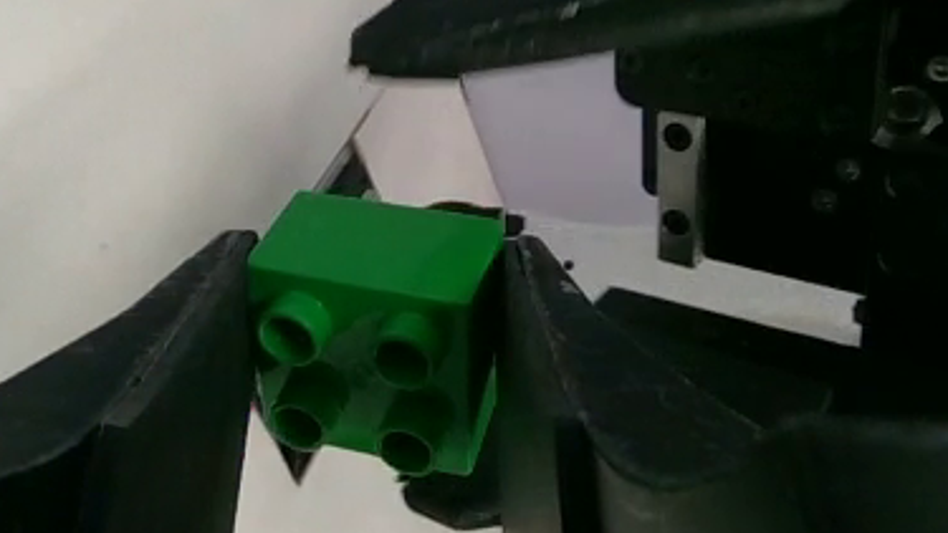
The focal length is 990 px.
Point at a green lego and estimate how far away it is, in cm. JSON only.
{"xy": [370, 294], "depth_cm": 12.8}
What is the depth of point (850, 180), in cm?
18.9
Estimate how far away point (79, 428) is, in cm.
7.7
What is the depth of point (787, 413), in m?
0.167
